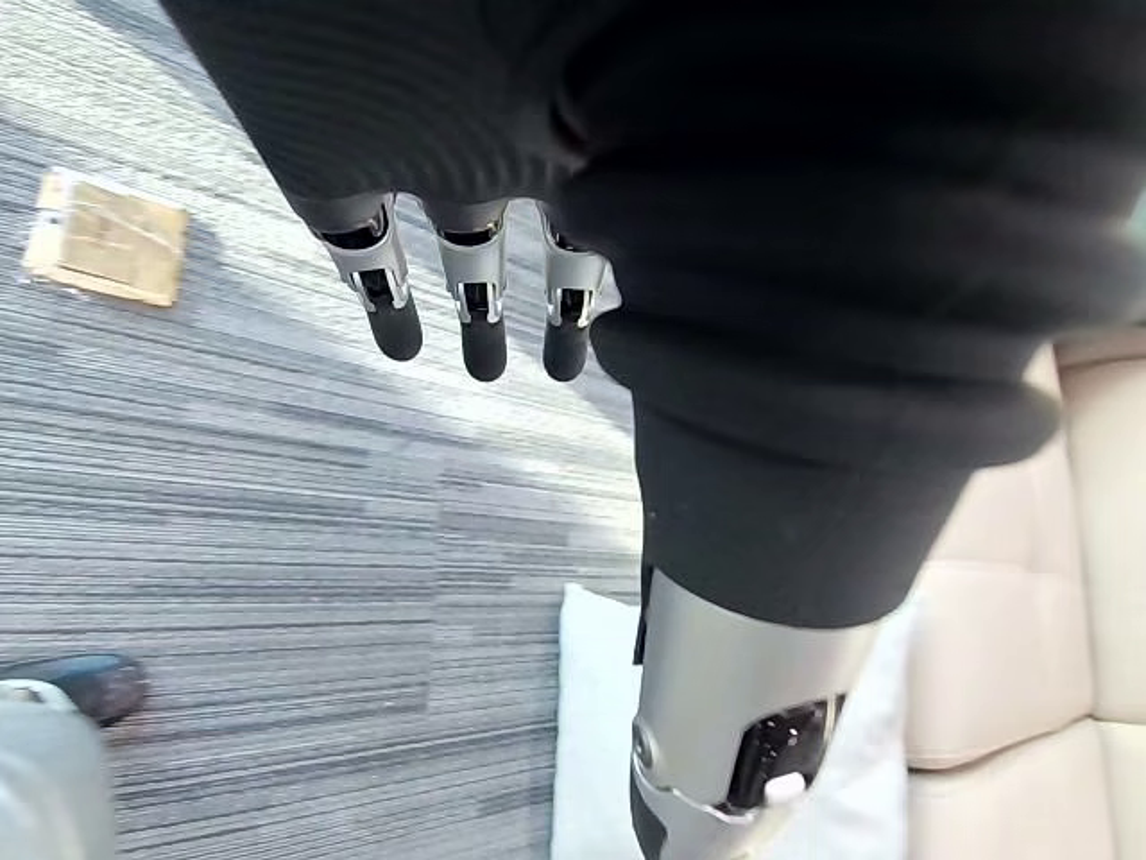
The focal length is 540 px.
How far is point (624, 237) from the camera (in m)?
0.06
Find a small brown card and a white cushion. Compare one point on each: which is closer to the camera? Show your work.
Small brown card: at (106, 237), depth ~ 48.6 cm
White cushion: at (600, 715), depth ~ 65.8 cm
Depths: 48.6 < 65.8
Closer to the camera: small brown card
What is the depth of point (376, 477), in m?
0.59
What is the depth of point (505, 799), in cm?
62.8
